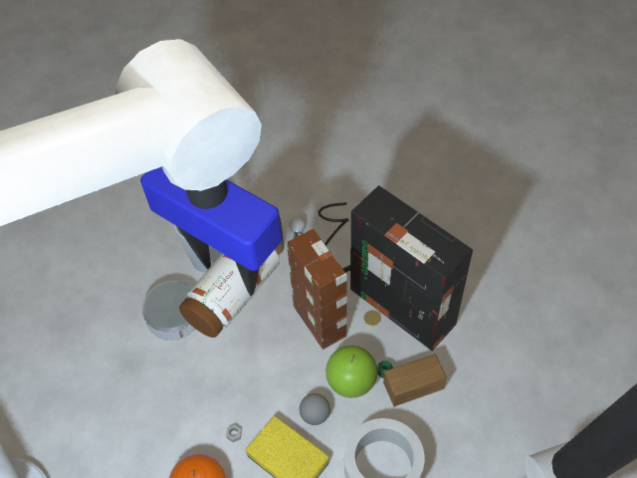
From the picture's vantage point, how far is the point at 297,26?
1630 mm

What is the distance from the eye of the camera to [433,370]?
47.11 inches

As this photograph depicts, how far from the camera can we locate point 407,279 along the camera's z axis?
1.160 m

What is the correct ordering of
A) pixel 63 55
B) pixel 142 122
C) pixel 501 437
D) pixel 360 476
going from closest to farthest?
pixel 142 122
pixel 360 476
pixel 501 437
pixel 63 55

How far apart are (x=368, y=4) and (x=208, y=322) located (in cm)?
86.2

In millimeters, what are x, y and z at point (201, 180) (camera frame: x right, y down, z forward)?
(-108, -54, 808)

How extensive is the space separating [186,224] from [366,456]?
0.439 m

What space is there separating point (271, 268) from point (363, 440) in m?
0.271

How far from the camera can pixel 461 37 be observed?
1603 millimetres

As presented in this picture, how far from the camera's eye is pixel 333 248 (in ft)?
4.460

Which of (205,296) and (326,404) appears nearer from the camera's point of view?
(205,296)

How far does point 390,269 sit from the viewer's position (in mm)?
1175

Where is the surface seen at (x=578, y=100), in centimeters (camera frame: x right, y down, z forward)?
(45.1, -24.1, 151.2)

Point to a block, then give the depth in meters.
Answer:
(414, 379), 1.190 meters

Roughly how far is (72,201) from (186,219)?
0.557m

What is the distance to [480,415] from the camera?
120.3 centimetres

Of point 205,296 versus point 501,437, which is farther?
point 501,437

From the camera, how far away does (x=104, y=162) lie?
73.9 cm
